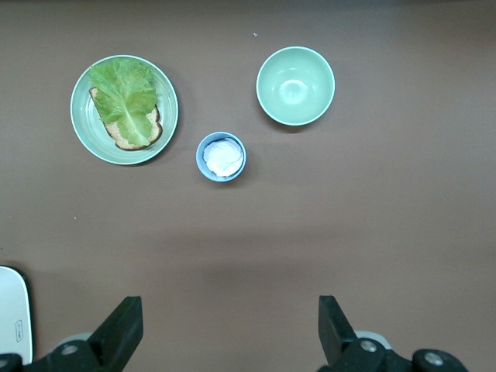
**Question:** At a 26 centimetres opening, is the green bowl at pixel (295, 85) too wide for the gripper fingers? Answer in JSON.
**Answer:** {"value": false}

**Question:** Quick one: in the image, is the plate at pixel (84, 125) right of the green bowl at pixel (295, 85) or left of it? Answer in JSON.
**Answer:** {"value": "left"}

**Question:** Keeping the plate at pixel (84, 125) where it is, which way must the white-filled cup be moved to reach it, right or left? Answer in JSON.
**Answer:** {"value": "left"}

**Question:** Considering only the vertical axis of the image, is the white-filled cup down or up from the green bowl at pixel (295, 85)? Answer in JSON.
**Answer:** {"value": "down"}

